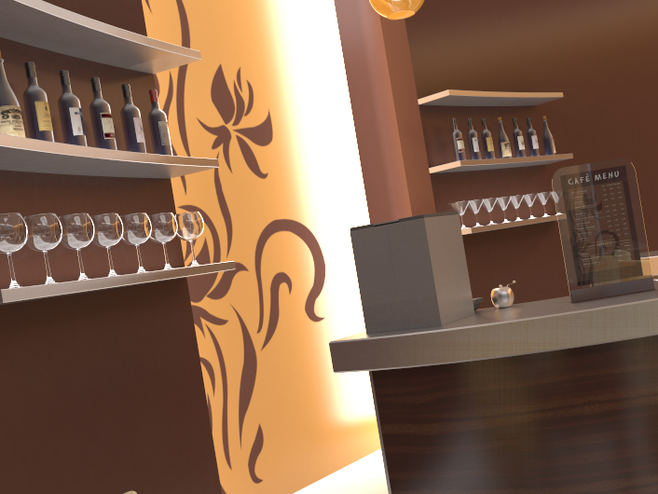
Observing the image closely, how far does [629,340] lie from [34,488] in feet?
6.01

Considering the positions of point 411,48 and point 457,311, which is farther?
point 411,48

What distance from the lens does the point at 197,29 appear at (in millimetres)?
4888

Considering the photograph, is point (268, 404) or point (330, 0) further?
point (330, 0)

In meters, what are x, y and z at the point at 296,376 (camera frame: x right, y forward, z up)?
(-0.20, 5.15, -0.80)

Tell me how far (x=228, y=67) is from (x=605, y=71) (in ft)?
10.5

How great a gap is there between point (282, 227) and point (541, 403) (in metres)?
3.10

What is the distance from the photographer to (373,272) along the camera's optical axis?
2587mm

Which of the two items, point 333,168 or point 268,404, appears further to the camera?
point 333,168

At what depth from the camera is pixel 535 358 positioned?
2326mm

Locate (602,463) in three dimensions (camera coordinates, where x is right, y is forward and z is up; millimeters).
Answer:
(772, 2293, -612)

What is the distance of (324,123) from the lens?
226 inches

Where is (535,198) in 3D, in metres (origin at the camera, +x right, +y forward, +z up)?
(1.51, 5.98, 0.35)

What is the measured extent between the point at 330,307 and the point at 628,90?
315cm

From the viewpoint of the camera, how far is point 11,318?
2595 mm

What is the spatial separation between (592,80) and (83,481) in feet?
16.8

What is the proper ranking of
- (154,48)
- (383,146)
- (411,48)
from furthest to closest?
(383,146) > (411,48) > (154,48)

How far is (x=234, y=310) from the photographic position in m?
4.81

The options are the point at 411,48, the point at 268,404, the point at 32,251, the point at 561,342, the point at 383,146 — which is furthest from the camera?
the point at 383,146

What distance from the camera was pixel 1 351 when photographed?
8.29ft

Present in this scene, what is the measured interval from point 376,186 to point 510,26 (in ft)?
5.08

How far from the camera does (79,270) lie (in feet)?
9.66

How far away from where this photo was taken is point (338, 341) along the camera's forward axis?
8.33 feet
